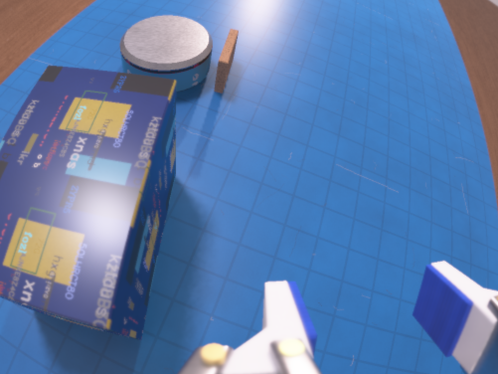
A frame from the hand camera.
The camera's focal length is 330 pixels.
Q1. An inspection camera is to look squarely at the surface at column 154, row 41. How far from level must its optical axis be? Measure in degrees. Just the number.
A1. 90

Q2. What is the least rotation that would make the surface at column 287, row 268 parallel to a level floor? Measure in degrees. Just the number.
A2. 0

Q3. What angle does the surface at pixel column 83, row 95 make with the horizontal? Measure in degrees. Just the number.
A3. 0

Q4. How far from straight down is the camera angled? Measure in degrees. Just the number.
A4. 31

